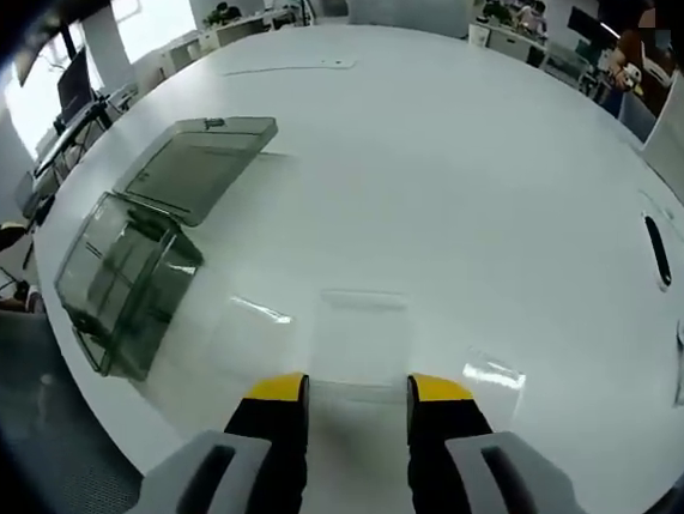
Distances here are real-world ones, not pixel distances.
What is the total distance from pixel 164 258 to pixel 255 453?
129 mm

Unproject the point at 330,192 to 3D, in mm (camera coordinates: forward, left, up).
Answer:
(196, 10, 51)

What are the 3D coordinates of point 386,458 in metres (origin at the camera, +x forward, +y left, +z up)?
(0.104, -0.023, -0.110)

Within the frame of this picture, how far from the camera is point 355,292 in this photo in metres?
0.15

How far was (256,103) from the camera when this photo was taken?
0.30m

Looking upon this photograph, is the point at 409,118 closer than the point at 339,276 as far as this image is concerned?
No

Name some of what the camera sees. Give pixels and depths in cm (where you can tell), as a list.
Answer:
- thin clear divider [359, 320]
- box [138, 254]: 18.2 cm

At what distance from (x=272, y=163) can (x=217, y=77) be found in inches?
17.62

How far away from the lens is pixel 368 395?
0.12 m

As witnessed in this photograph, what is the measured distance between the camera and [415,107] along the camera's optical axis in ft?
0.86

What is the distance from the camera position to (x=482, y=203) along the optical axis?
0.599 feet

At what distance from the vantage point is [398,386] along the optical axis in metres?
0.12

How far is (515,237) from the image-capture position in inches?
6.48

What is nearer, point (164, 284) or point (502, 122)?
point (164, 284)

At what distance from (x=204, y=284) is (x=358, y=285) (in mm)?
111

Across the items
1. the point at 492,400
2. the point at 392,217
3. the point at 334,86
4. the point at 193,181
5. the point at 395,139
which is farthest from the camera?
the point at 334,86

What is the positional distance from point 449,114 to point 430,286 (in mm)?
233

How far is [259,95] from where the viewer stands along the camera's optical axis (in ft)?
1.03
